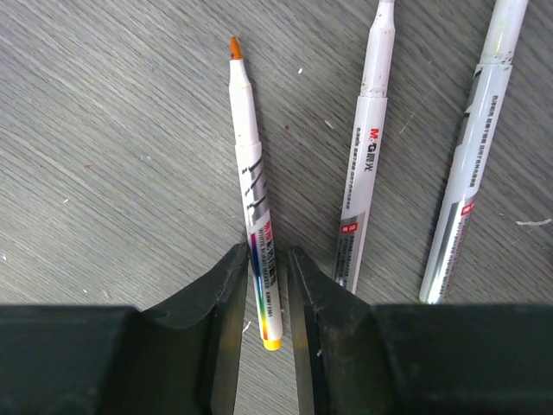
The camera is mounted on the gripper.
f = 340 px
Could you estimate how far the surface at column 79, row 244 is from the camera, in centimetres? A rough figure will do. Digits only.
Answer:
16
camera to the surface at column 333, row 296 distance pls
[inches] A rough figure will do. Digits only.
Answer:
3
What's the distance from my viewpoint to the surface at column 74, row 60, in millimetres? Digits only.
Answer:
129
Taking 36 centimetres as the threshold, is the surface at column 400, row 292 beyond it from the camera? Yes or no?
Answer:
no
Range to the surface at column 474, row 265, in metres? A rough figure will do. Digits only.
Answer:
0.14
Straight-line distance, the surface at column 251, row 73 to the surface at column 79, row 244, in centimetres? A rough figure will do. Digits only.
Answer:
12
